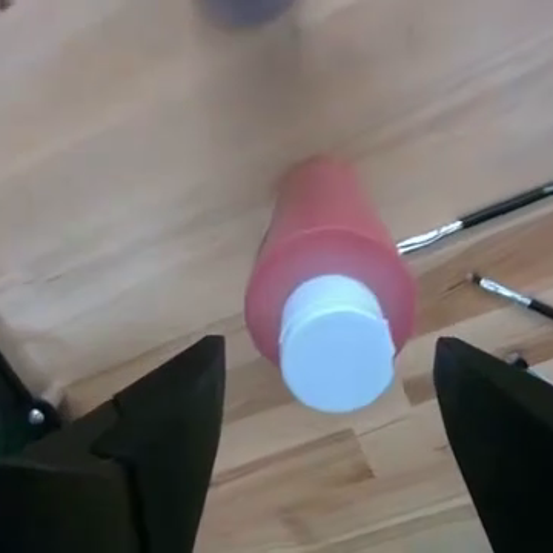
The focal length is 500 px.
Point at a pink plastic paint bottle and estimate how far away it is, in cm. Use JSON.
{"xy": [331, 289], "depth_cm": 12.1}
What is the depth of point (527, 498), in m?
0.072
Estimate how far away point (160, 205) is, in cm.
27.1
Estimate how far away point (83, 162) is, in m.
0.265
